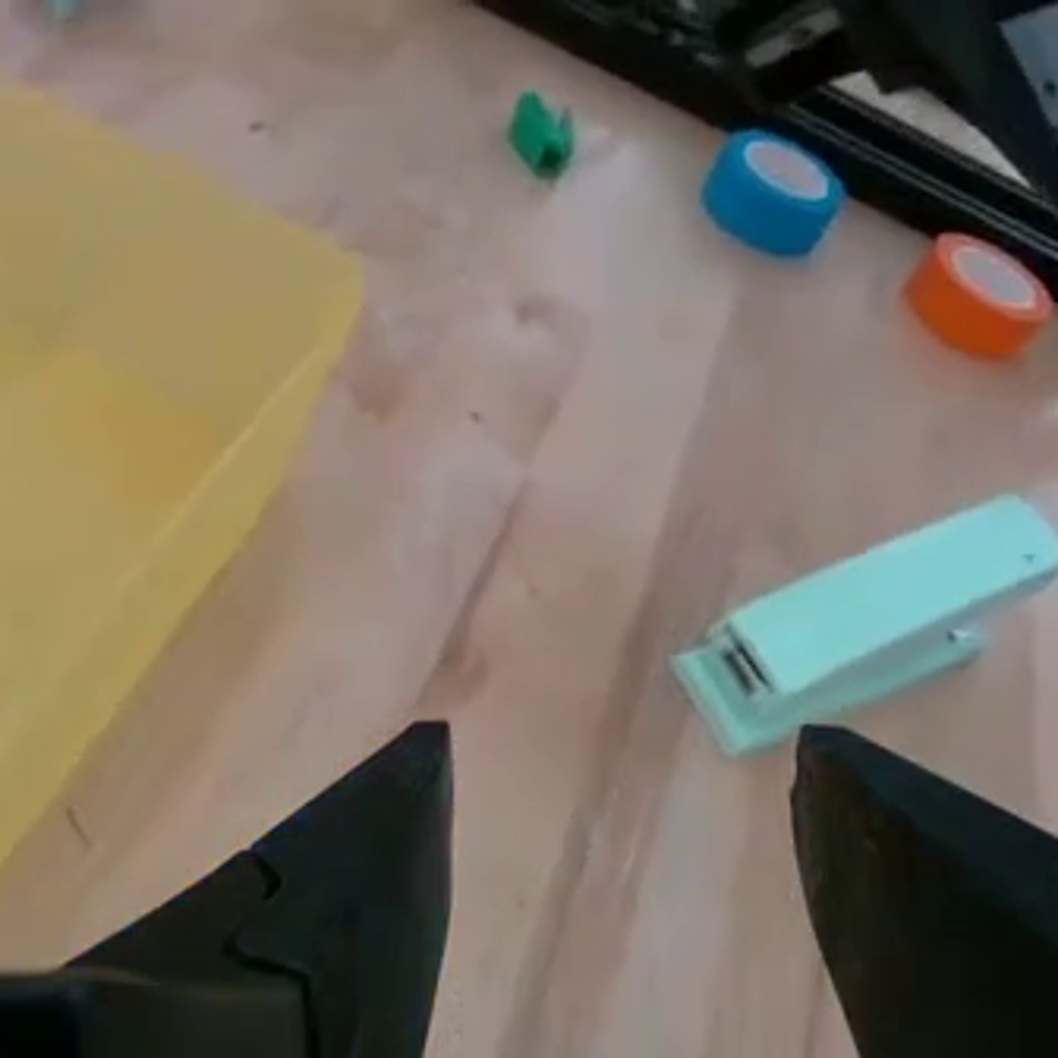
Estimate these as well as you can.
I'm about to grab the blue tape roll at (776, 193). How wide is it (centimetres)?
around 5.7 centimetres

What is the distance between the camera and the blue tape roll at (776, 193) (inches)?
around 17.6 inches

